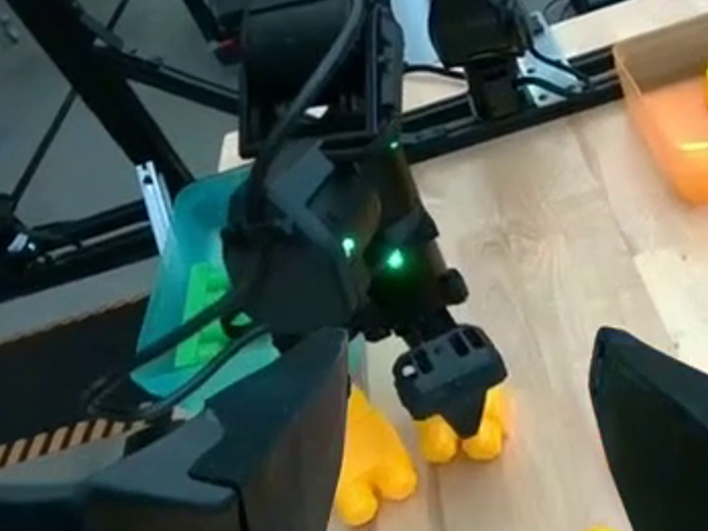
<question>Distance, pixel (562, 104) to pixel (477, 391)?
Options: 11.5 inches | 16.6 inches</question>
<answer>16.6 inches</answer>
<question>Distance, pixel (171, 21) to pixel (414, 255)?
Options: 81.6 inches | 137.1 inches | 48.6 inches | 28.9 inches</question>
<answer>137.1 inches</answer>
<question>Distance, pixel (517, 379) to pixel (251, 208)?
Options: 22.4 inches | 31.5 inches | 15.9 inches | 11.3 inches</question>
<answer>11.3 inches</answer>
<question>Pixel (414, 255) closer than pixel (171, 21)?
Options: No | Yes</question>
<answer>Yes</answer>
<question>So how far away from us is pixel (517, 379) in this picture?
Options: 19.3 inches | 13.4 inches</question>
<answer>19.3 inches</answer>
<question>What's the range from the camera to pixel (251, 208)?
Options: 6.1 inches | 11.3 inches</question>
<answer>11.3 inches</answer>
<question>Which is farther out, pixel (477, 391) or pixel (562, 104)?
Options: pixel (562, 104) | pixel (477, 391)</question>
<answer>pixel (562, 104)</answer>
<question>Estimate the distance from the camera to pixel (3, 468).
Options: 74.5 inches | 163.7 inches</question>
<answer>74.5 inches</answer>
